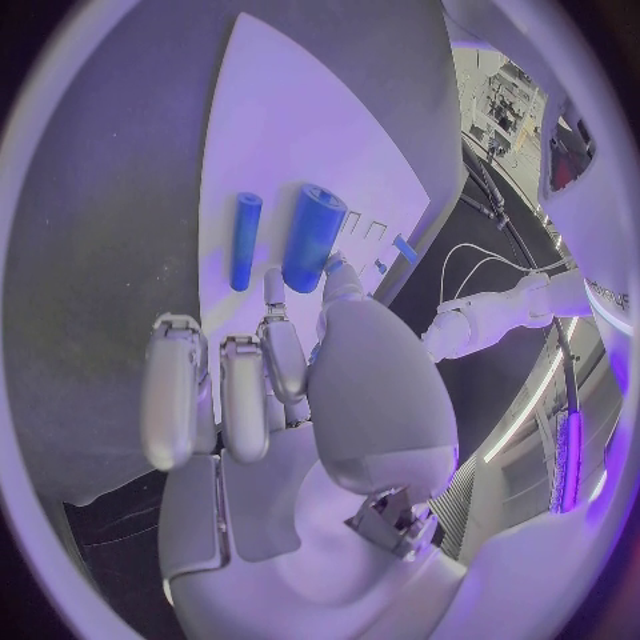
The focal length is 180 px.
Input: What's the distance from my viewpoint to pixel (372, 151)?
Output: around 12.5 centimeters
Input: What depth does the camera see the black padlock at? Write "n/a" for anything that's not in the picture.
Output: n/a
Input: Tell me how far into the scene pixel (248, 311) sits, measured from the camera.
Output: around 15.9 centimeters
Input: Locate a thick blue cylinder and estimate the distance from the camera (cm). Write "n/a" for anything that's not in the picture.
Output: (314, 239), 11.0 centimeters
